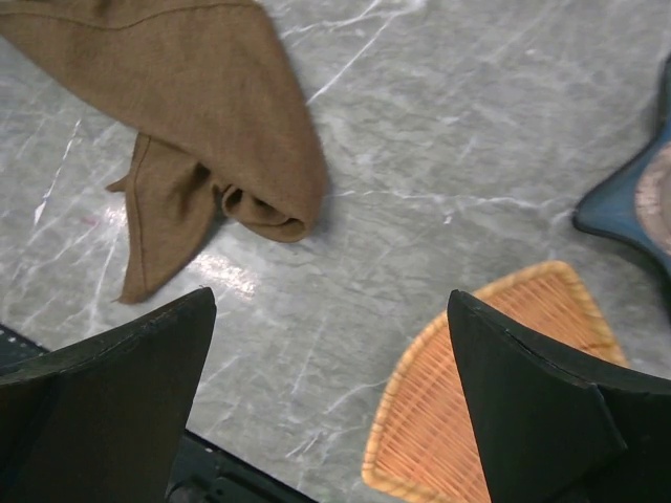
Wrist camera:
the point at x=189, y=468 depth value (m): 0.379
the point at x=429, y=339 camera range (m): 0.330
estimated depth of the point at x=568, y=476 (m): 0.070
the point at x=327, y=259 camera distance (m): 0.360
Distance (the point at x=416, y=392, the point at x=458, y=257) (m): 0.117
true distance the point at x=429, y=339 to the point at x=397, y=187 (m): 0.129
